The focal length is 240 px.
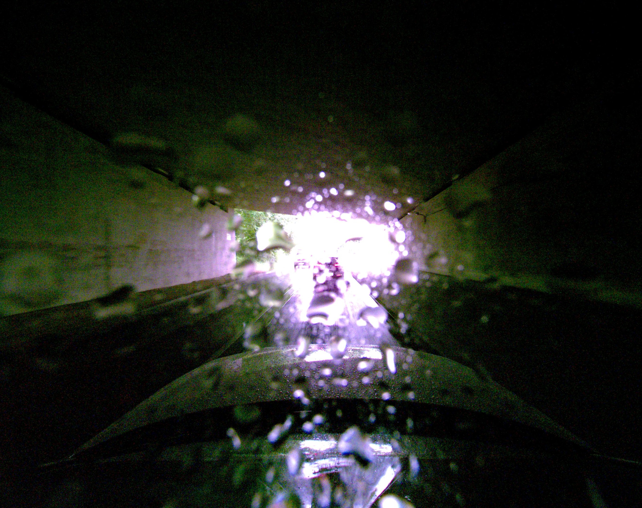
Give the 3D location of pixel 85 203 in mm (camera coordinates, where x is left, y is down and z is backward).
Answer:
(7461, -1512, -7451)

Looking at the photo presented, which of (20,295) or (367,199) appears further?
(367,199)

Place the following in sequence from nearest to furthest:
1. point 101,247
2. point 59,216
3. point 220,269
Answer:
point 59,216 < point 101,247 < point 220,269

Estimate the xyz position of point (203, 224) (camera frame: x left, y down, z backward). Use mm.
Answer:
(7400, -1691, -14527)

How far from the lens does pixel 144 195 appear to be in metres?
9.92

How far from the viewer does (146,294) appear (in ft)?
29.4

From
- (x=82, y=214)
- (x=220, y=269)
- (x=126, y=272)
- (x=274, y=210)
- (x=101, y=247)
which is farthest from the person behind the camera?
(x=274, y=210)

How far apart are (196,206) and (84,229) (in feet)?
21.9

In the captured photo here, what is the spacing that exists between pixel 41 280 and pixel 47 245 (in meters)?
0.92

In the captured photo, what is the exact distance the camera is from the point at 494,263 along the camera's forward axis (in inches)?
370

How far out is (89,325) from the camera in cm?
502

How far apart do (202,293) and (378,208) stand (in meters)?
14.1

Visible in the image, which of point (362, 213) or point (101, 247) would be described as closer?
point (101, 247)

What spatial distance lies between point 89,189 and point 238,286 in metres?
6.39

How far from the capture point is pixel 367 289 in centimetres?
962

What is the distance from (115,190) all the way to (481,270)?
47.7 feet

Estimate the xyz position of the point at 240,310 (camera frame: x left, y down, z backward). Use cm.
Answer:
(241, 162, -684)

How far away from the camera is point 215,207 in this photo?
16.3 metres

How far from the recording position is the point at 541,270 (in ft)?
24.1

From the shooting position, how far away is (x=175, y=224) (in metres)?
11.8

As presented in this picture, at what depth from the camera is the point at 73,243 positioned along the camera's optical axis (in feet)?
23.2

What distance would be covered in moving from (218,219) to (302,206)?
601cm

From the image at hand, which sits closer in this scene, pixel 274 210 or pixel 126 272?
pixel 126 272
